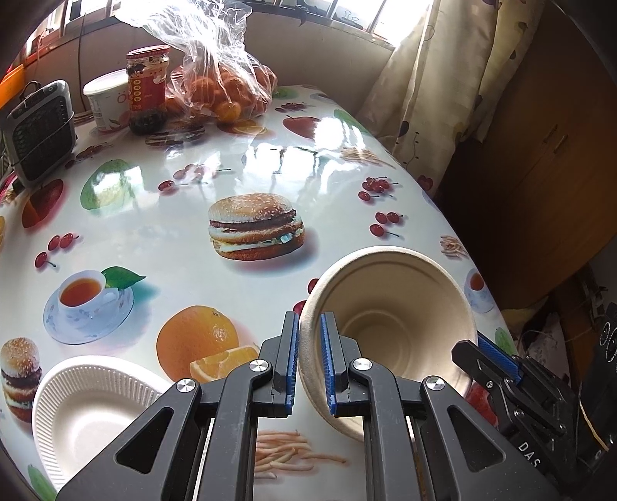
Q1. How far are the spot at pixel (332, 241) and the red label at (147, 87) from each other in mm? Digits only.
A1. 326

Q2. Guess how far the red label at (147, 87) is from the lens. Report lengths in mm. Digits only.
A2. 202

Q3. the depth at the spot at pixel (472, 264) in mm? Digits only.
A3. 295

